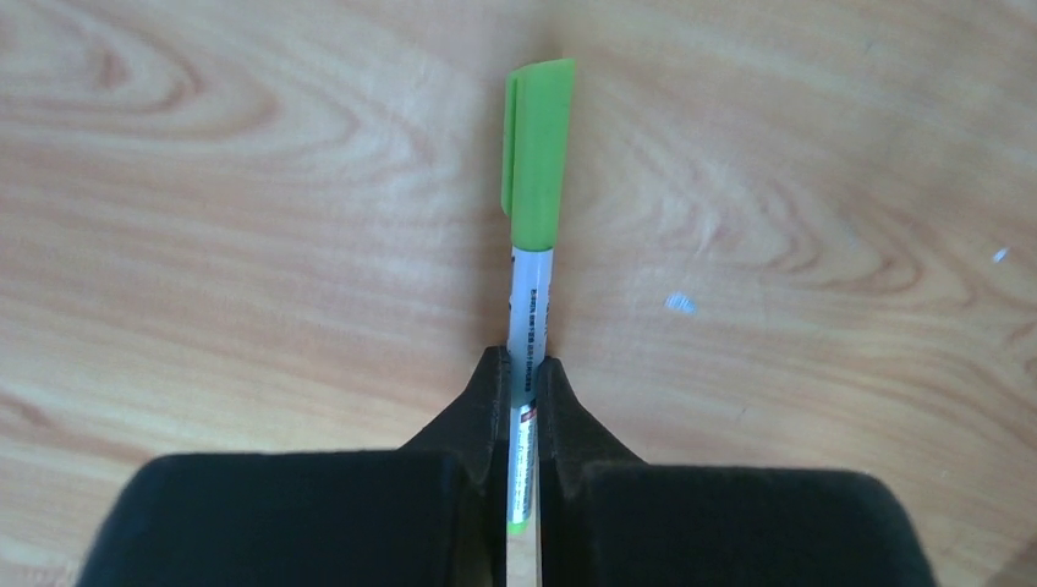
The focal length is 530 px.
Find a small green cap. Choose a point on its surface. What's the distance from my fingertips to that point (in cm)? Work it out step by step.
Where the fingertips would meet: at (525, 365), depth ≈ 14.9 cm
Small green cap: at (538, 100), depth ≈ 10.8 cm
Ahead = object depth - fingertip depth = 10.8 - 14.9 = -4.1 cm
Right of the fingertips ≈ 0.3 cm
Down from the fingertips ≈ -5.9 cm
Straight-line distance = √(ahead² + right² + down²) = √((-4.1)² + 0.3² + (-5.9)²) = 7.2 cm
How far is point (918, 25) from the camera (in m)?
0.11
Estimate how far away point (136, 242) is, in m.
0.14
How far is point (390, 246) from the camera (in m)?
0.14
